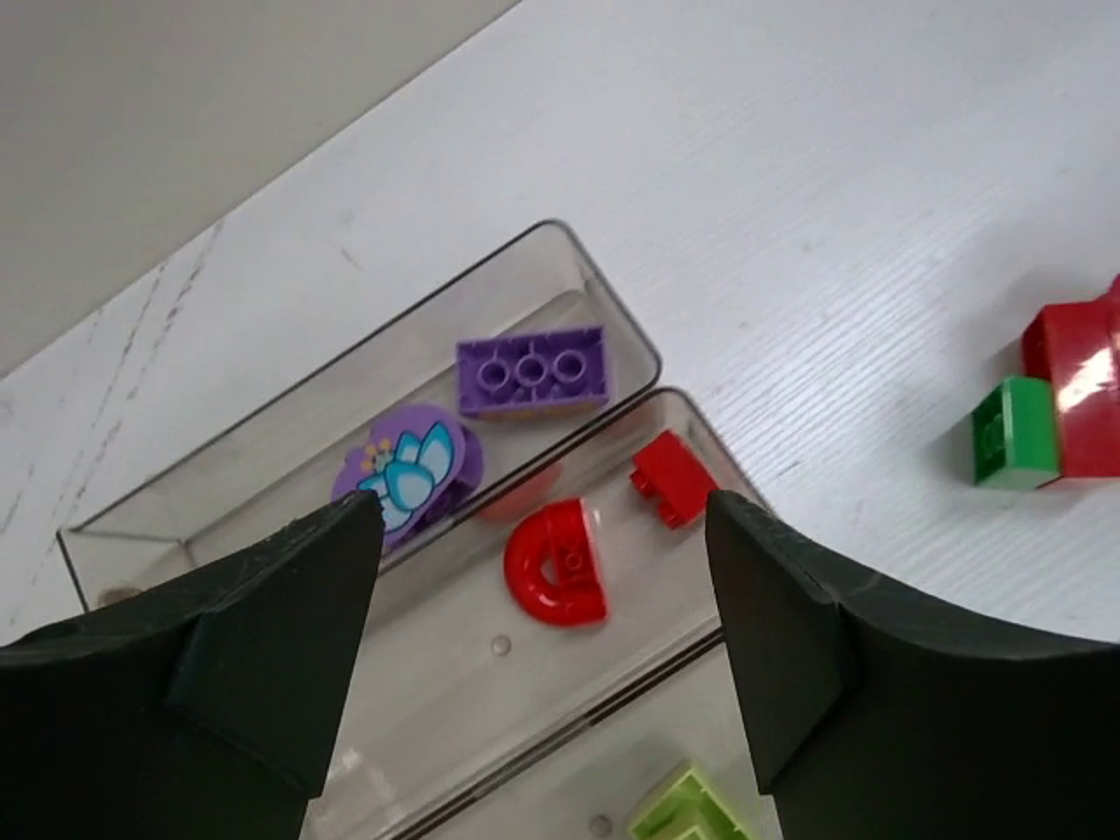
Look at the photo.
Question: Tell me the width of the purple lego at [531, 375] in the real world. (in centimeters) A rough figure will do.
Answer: 3 cm.

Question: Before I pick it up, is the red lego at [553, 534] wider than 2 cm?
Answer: Yes.

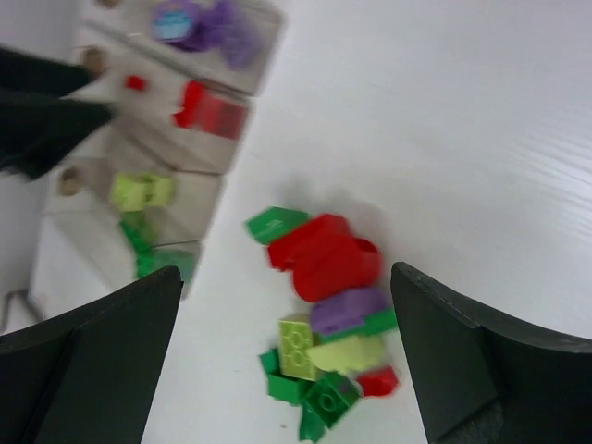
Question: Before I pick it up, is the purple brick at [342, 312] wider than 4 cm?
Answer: No.

